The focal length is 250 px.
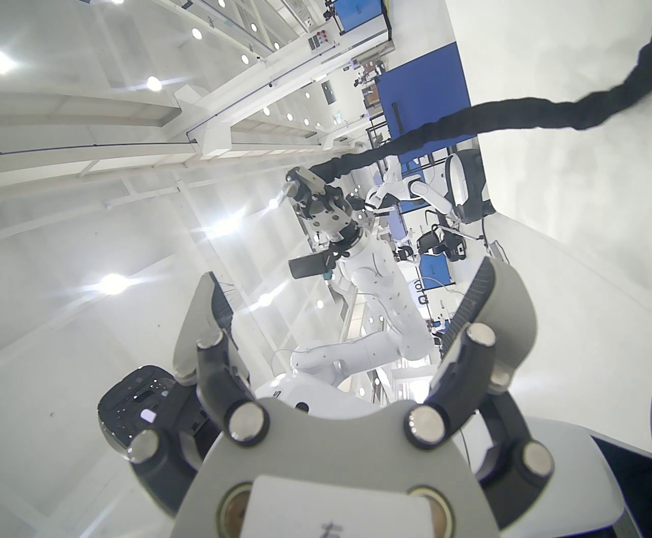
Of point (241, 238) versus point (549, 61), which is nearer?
point (549, 61)

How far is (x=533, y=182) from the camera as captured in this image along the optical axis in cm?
41.4

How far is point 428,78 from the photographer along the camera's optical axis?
1014mm

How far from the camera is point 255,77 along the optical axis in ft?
16.434

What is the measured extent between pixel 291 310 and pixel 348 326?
1925 mm

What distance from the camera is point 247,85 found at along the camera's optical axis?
499.6cm

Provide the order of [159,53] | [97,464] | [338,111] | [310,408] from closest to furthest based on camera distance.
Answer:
1. [310,408]
2. [97,464]
3. [159,53]
4. [338,111]

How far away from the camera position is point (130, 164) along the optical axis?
3.518 m

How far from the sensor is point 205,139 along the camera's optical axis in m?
4.568

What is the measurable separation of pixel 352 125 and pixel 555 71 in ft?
25.804

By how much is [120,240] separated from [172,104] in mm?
2673

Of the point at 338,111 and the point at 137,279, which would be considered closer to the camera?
the point at 137,279

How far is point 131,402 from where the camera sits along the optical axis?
486 millimetres

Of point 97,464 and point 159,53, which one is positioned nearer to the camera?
point 97,464

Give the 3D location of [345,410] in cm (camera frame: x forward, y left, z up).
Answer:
(46.3, -2.9, -29.3)

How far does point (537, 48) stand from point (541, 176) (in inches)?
7.29

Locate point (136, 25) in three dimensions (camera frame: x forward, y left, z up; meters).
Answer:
(3.717, 3.379, 4.034)

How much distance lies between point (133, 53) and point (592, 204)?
5.993 metres

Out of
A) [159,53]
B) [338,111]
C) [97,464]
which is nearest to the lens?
[97,464]

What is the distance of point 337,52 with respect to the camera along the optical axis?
16.137 feet

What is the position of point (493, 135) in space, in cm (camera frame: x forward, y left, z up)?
(54.6, -37.3, 28.3)

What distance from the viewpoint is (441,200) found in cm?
180.7

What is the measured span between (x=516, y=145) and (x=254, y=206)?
5370 millimetres
